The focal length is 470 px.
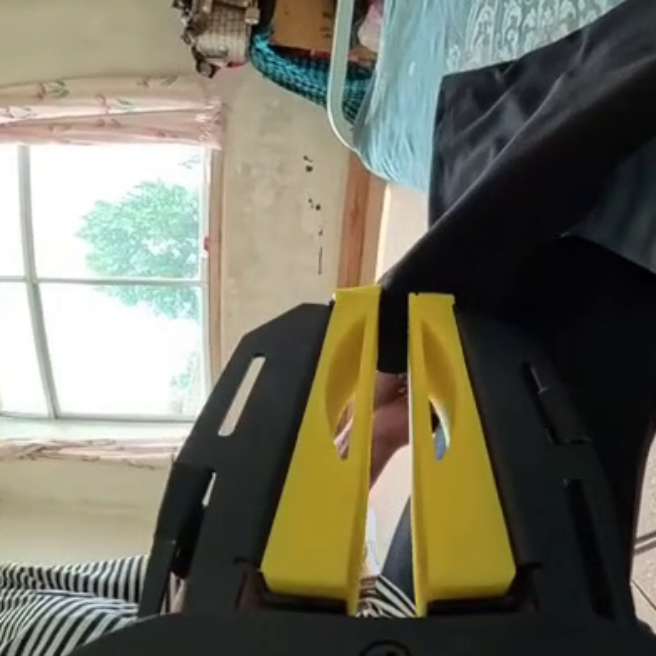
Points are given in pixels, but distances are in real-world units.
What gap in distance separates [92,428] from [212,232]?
74.47 inches

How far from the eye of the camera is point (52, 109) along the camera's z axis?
236.8cm

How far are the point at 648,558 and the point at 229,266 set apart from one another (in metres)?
2.76

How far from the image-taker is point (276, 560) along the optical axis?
6.4 centimetres

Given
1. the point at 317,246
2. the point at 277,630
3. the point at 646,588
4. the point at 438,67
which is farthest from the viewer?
the point at 317,246

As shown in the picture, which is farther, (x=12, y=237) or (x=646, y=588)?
(x=12, y=237)

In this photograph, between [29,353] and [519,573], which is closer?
[519,573]

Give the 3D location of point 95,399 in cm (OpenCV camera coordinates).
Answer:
(-185.6, 57.7, 350.0)

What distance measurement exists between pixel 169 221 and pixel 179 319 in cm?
71.2

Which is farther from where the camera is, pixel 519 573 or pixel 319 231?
pixel 319 231

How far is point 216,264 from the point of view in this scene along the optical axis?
9.865ft

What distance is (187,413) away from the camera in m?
3.59

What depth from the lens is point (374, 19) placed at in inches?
67.97

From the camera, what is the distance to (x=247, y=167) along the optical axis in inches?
108.36

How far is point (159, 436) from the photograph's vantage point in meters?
3.46

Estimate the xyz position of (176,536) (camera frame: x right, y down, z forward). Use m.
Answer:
(-0.025, 0.033, 0.069)

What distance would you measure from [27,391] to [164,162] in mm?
2196

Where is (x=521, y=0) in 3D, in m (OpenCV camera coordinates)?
(0.185, -0.324, 0.368)

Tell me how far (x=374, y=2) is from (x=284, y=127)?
1.08 meters

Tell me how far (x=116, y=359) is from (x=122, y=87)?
192.8cm

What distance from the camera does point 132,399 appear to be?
3528 millimetres

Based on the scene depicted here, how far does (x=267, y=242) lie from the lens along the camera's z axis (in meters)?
2.99

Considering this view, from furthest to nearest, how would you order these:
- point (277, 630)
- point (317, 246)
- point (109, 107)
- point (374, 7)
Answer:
1. point (317, 246)
2. point (109, 107)
3. point (374, 7)
4. point (277, 630)
